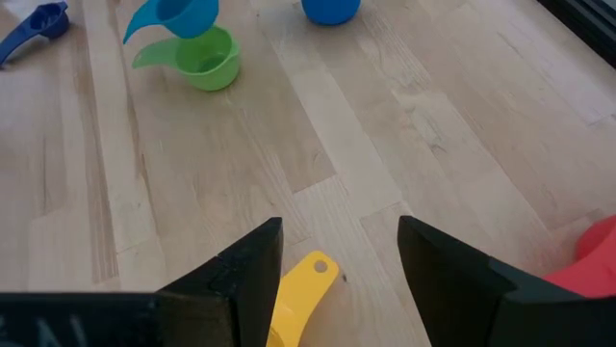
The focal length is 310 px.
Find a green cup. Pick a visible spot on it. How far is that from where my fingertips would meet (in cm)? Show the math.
Where the fingertips would meet: at (340, 229), depth ~ 10.9 cm
Green cup: at (204, 56), depth ~ 37.1 cm
Ahead = object depth - fingertip depth = 37.1 - 10.9 = 26.2 cm
Right of the fingertips ~ -13.7 cm
Down from the fingertips ~ -16.2 cm
Total distance = sqrt(ahead**2 + right**2 + down**2) = sqrt(26.2**2 + (-13.7)**2 + (-16.2)**2) = 33.7 cm
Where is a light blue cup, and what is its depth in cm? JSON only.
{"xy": [187, 15], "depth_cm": 29.2}
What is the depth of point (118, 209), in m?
0.325
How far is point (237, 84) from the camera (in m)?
0.370
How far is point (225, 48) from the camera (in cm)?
36.4
